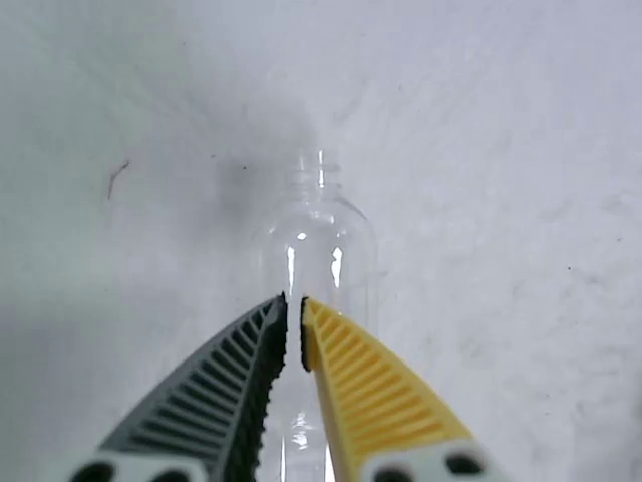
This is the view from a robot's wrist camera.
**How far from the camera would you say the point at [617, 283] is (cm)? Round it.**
19 cm

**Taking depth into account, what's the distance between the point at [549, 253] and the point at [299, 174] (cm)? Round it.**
11 cm

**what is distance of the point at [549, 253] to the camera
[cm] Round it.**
19 cm

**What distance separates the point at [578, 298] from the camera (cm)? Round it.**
19 cm

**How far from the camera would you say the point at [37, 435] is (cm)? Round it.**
17 cm

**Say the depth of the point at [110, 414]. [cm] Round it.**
17 cm

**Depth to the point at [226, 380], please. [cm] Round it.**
10 cm

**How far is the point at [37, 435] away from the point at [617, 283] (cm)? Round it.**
24 cm

